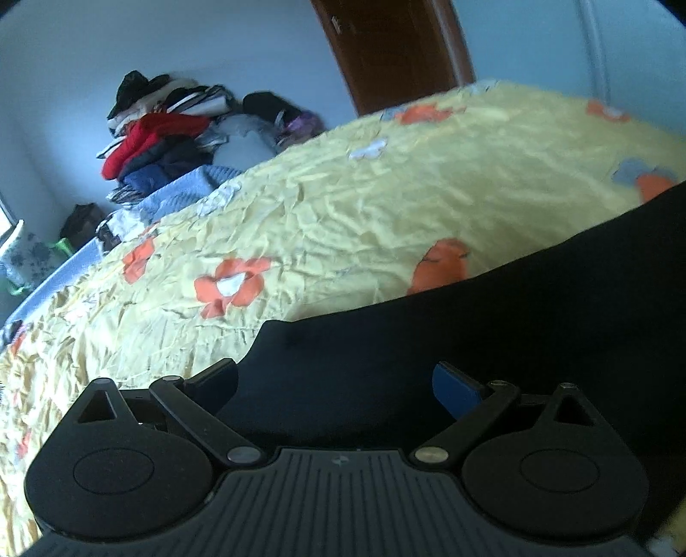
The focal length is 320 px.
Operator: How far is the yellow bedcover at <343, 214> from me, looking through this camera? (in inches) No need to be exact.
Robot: approximately 13 inches
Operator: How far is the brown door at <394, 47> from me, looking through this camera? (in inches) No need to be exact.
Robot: approximately 72 inches
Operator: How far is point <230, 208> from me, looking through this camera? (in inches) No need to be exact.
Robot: approximately 19 inches
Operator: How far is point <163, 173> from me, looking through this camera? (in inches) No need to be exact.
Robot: approximately 56 inches
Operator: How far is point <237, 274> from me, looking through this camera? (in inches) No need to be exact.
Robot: approximately 13 inches
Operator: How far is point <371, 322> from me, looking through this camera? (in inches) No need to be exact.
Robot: approximately 7 inches
